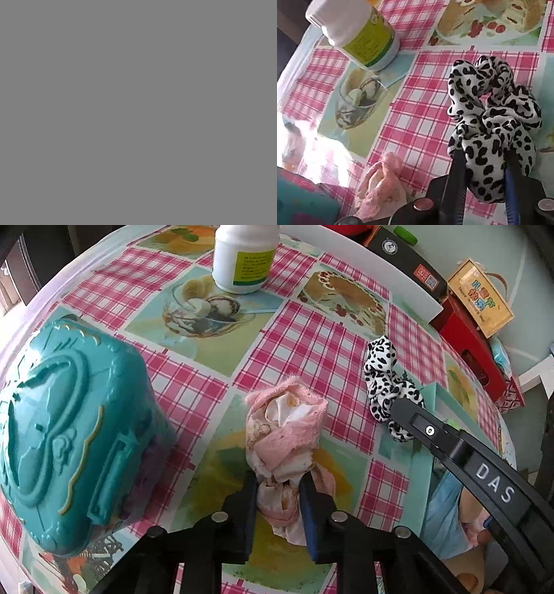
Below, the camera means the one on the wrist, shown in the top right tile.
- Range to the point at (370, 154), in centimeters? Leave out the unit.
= 22.2
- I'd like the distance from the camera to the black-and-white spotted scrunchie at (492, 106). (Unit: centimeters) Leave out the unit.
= 12.9
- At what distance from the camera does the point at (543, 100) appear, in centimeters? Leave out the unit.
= 14.8
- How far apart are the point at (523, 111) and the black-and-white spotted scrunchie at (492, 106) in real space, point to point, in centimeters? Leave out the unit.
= 1.7
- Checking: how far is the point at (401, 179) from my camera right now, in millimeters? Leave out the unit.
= 189
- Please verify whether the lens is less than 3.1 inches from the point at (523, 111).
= Nope
